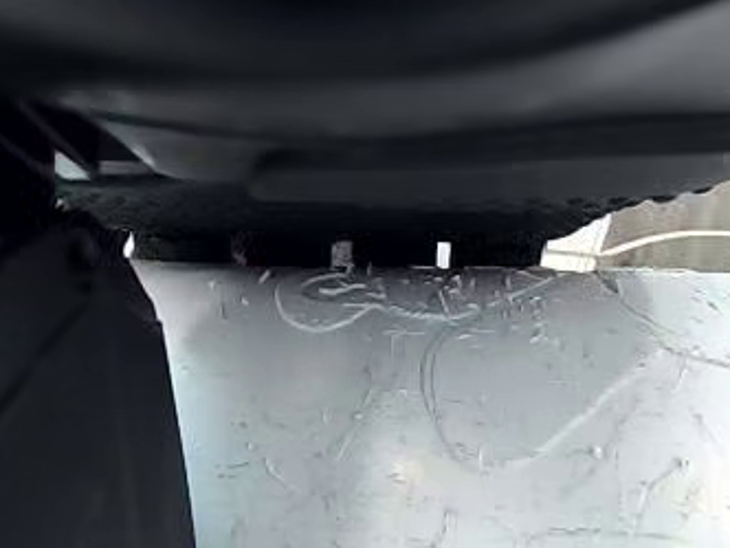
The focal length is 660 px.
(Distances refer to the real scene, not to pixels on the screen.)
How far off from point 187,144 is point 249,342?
0.05 m

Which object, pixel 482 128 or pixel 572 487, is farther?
pixel 572 487

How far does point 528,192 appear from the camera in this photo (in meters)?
0.08

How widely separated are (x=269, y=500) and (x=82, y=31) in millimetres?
68

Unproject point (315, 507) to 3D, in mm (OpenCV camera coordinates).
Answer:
(-7, 33, 93)

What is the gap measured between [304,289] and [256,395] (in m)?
0.02

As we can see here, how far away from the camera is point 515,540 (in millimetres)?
87

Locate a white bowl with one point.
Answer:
[592, 533]

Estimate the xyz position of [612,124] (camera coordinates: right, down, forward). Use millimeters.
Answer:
(24, -14, 64)

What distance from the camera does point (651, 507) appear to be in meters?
0.09

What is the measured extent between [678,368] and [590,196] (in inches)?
1.11

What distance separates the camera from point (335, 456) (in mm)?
94

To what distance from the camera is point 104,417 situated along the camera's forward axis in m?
0.06

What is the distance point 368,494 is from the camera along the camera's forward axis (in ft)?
0.30

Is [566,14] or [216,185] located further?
[216,185]

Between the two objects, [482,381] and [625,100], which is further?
[482,381]

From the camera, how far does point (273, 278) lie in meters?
0.11

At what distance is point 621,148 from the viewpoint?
68 millimetres
